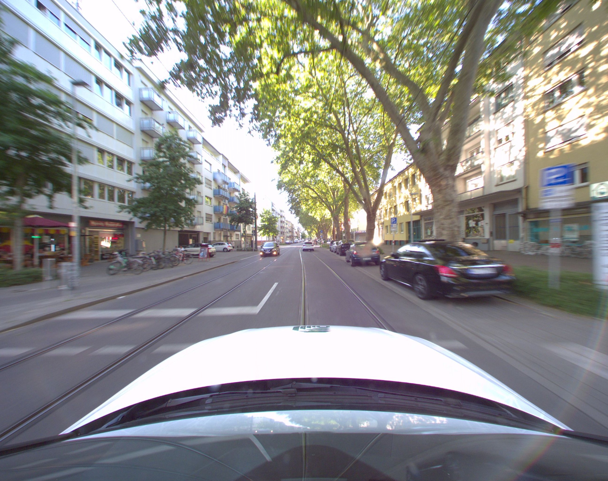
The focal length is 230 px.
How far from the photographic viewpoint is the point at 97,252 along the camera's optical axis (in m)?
18.6

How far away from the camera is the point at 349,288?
731 centimetres

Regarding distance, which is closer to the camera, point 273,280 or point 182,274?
point 273,280

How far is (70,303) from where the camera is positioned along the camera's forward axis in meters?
5.95

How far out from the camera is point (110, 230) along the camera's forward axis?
766 inches

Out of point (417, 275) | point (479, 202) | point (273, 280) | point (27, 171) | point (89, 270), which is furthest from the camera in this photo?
point (479, 202)

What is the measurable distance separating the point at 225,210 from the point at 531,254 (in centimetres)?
3704

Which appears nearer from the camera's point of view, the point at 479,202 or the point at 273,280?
the point at 273,280

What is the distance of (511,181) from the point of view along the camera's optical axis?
58.9 ft

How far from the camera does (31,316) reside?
4858 millimetres

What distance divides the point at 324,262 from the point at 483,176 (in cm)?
1654

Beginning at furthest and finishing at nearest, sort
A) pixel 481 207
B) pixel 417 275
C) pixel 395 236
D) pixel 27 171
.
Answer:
1. pixel 395 236
2. pixel 481 207
3. pixel 27 171
4. pixel 417 275

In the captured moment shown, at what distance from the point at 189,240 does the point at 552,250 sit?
109 feet

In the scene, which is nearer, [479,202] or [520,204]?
[520,204]

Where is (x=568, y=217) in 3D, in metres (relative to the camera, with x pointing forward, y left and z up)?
(13.80, -15.77, 1.29)

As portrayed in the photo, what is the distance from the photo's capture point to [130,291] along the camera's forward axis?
23.8 ft

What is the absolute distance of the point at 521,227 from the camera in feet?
55.8

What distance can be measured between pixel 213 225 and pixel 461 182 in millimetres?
34869

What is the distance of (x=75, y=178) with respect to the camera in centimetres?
1027

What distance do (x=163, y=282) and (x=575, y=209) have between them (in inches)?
937

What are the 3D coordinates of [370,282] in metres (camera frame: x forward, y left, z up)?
(8.17, -2.25, -1.55)

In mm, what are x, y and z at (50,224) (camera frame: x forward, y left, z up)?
(12579, 14243, 778)

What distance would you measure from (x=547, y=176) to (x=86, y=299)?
464 inches
